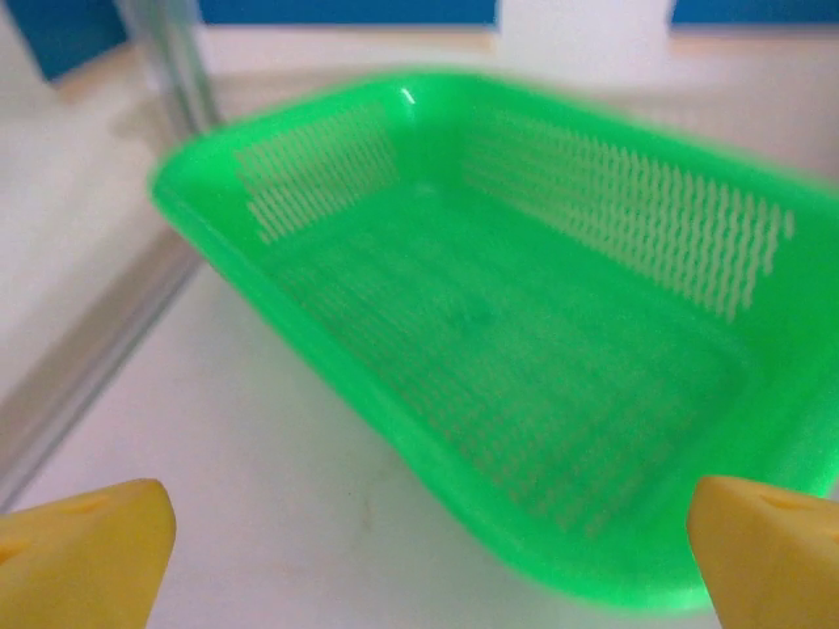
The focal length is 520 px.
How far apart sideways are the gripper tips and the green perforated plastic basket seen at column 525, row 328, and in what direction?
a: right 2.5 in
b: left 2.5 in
a: right 2.5 in
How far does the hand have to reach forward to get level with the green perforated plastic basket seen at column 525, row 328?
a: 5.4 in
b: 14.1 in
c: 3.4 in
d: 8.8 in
d: 8.8 in
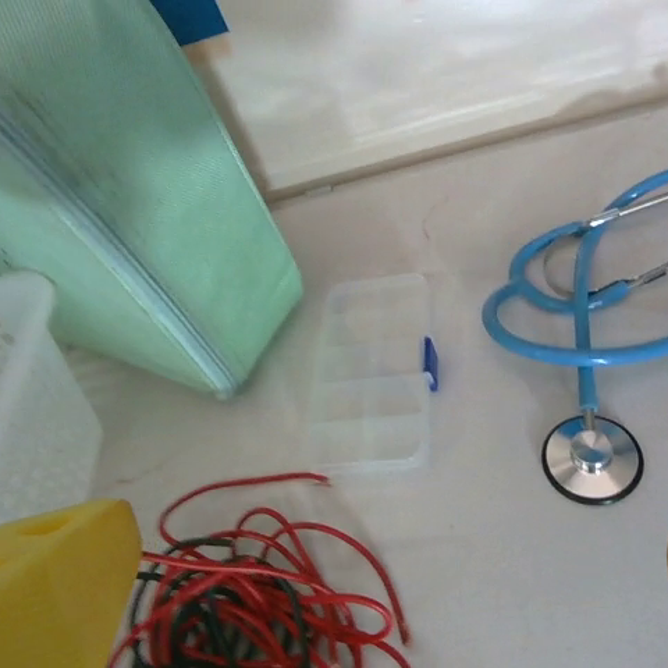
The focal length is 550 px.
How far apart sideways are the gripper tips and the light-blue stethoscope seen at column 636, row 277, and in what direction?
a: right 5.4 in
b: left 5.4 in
a: right 5.4 in
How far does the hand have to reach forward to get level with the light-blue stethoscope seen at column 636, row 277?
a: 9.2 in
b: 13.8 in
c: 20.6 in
a: 9.2 in
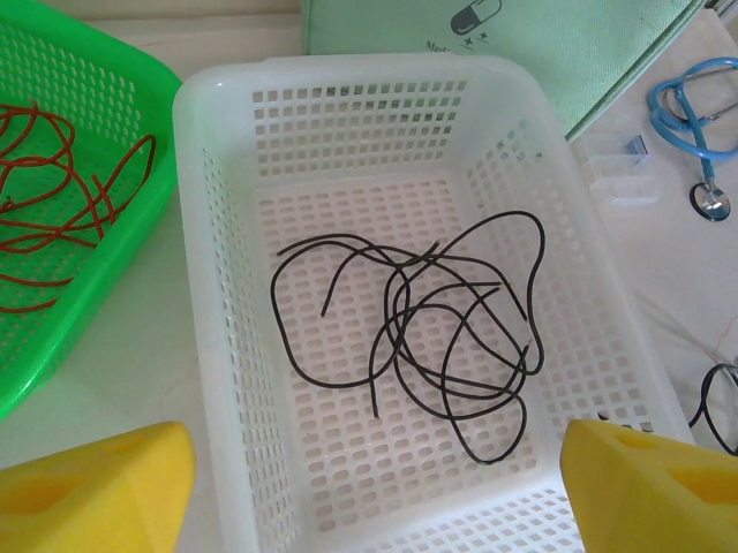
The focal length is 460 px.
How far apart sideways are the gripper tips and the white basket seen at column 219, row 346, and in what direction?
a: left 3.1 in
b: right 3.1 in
a: left 3.1 in
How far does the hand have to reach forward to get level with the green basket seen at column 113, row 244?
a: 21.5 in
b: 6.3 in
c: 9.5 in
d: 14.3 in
b: 6.3 in
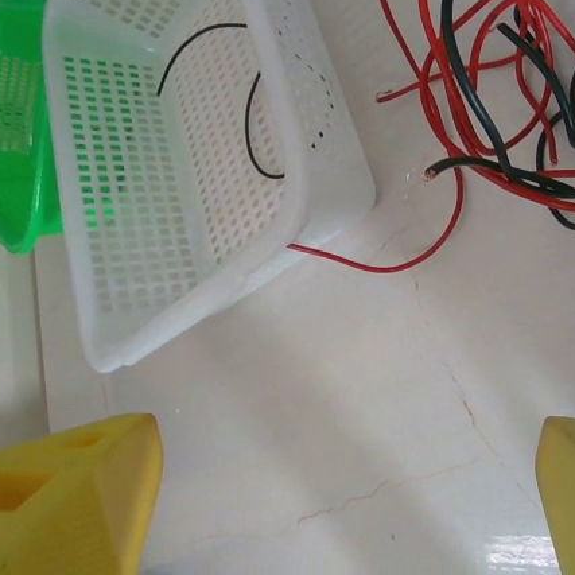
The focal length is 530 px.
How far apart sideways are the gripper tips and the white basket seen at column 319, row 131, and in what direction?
left 0.6 in
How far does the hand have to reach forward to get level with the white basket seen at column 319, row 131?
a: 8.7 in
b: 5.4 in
a: 8.7 in
